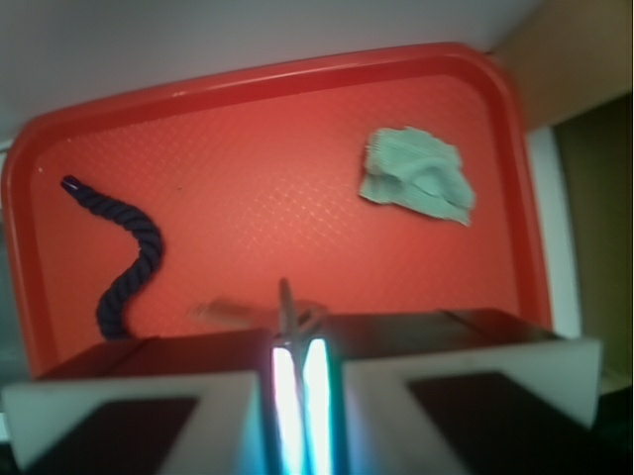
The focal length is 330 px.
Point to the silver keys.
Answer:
(285, 312)

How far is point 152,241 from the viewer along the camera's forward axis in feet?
0.764

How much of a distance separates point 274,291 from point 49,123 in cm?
21.6

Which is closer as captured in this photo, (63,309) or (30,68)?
(30,68)

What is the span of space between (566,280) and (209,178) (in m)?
0.296

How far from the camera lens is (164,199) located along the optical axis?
0.805 feet

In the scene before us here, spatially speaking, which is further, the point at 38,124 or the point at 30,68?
the point at 38,124

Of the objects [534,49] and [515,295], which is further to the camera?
[515,295]

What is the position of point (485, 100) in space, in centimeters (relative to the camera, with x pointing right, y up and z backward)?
(14.3, 11.0, -24.4)

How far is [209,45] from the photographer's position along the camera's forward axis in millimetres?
200

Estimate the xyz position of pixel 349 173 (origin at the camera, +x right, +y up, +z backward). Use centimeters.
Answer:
(3.6, 5.1, -24.5)

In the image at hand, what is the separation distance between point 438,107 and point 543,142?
92 mm

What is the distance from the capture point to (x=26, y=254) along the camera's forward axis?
239 millimetres

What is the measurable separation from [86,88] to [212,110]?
0.089 m

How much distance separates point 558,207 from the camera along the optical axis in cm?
25.0

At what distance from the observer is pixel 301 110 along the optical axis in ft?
0.804

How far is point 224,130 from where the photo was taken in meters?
0.245

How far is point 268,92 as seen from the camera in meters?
0.241
